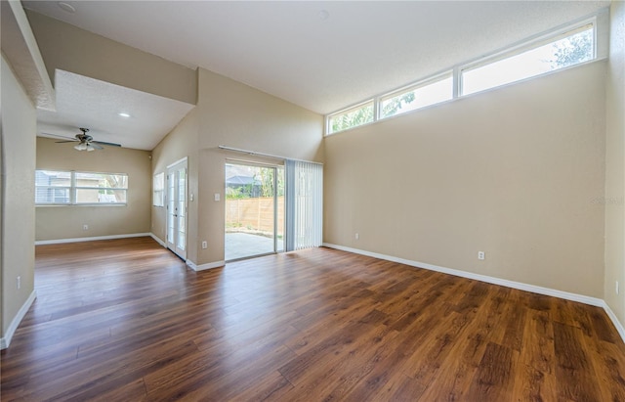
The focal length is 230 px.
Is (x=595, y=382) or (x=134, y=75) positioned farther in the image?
(x=134, y=75)

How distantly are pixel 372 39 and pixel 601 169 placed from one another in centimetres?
323

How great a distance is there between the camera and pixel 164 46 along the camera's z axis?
337cm

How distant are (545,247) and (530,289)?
599mm

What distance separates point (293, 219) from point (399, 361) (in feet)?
12.5

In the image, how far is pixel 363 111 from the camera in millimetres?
5277

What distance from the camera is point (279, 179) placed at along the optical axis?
17.1 ft

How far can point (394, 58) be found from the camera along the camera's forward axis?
3.62 meters

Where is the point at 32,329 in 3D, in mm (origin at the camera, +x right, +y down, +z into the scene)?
(-2638, 1206, 2156)

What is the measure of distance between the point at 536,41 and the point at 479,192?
215 centimetres

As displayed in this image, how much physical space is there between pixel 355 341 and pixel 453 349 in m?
0.81

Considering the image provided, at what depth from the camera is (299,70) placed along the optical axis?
13.1ft

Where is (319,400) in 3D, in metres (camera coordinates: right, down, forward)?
(0.05, 1.23, 1.41)

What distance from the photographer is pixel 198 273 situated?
3793 millimetres

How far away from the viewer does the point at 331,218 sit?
19.3ft

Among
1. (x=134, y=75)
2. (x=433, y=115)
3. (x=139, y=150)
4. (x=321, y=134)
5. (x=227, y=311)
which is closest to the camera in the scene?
(x=227, y=311)

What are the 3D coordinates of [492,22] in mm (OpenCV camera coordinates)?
(2277, -2246, 2891)

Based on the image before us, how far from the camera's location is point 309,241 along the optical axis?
570cm

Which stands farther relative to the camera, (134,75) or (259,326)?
(134,75)

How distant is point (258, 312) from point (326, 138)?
4591 mm

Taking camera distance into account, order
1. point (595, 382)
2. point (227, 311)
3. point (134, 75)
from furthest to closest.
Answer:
point (134, 75), point (227, 311), point (595, 382)

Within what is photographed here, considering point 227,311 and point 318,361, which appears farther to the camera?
point 227,311

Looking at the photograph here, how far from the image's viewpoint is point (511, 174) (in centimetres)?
330
